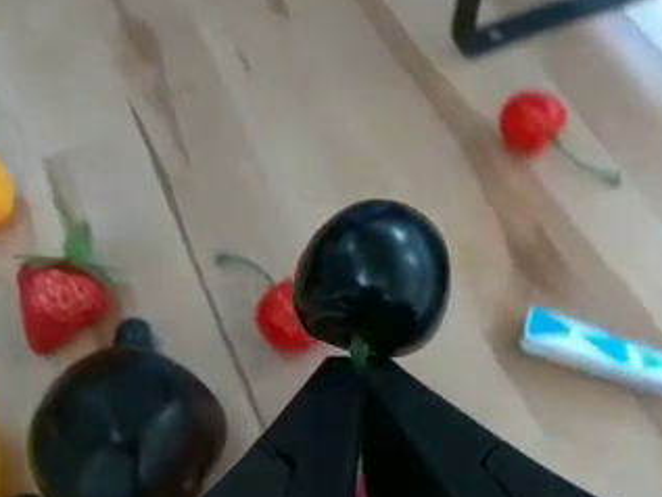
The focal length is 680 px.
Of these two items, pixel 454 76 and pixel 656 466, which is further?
pixel 454 76

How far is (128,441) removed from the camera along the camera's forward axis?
0.178 m

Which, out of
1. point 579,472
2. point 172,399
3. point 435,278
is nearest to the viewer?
point 435,278

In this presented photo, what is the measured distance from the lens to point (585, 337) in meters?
0.235

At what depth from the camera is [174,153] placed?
0.287 m

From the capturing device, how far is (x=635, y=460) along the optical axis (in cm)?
22.3

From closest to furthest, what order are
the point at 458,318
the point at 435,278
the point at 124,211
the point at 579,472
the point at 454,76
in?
the point at 435,278, the point at 579,472, the point at 458,318, the point at 124,211, the point at 454,76

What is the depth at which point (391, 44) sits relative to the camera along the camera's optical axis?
1.038 feet

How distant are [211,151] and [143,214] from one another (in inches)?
1.57

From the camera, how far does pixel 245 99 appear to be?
30.1cm

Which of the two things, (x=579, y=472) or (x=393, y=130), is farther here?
(x=393, y=130)

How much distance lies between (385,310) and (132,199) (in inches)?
7.77

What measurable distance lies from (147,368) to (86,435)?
25mm

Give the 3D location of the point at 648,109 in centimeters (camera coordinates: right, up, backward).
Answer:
(13.5, 5.9, -29.6)

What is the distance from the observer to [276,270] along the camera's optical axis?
0.259m

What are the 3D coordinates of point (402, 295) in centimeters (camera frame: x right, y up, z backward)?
(1.0, -0.7, -10.2)

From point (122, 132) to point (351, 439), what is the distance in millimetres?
247

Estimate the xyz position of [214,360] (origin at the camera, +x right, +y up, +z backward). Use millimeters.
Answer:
(-42, -40, -241)

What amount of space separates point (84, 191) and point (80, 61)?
0.241ft

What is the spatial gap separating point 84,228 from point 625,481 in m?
0.216

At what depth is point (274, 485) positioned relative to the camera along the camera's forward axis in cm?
6.4

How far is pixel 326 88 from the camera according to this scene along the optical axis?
0.995ft

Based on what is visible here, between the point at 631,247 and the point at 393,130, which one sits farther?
the point at 393,130
